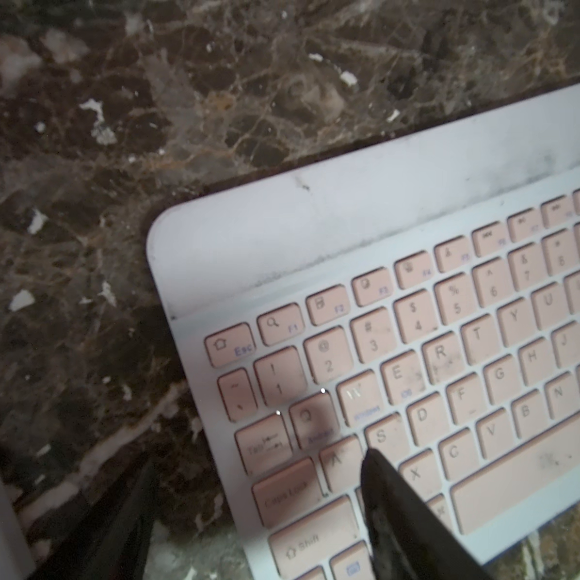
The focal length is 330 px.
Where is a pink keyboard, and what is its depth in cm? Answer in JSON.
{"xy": [498, 370], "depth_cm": 12.5}
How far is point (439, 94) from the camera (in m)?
0.116
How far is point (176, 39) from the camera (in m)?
0.095
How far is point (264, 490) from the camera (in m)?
0.105
